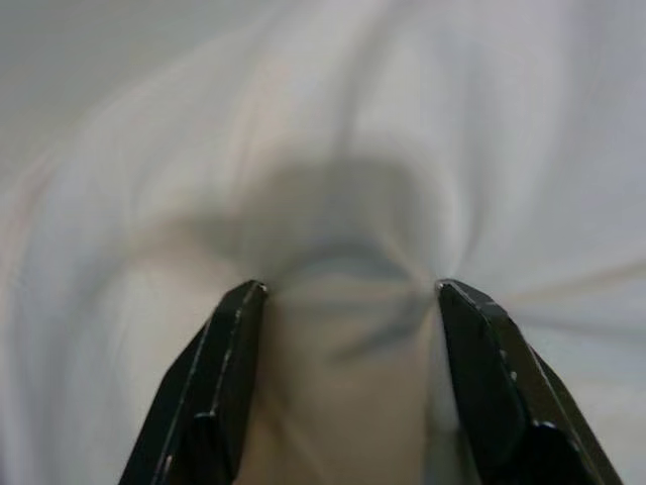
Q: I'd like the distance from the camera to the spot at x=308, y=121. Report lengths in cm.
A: It's 11.5 cm away.
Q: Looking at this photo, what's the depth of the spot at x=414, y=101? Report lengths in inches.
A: That's 4.4 in.
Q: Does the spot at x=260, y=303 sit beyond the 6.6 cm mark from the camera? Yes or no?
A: yes
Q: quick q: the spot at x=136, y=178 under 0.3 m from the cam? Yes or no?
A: yes
